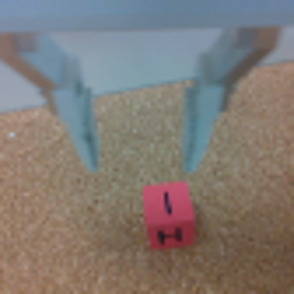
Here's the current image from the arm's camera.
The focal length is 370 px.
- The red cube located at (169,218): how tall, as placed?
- Around 3.8 cm
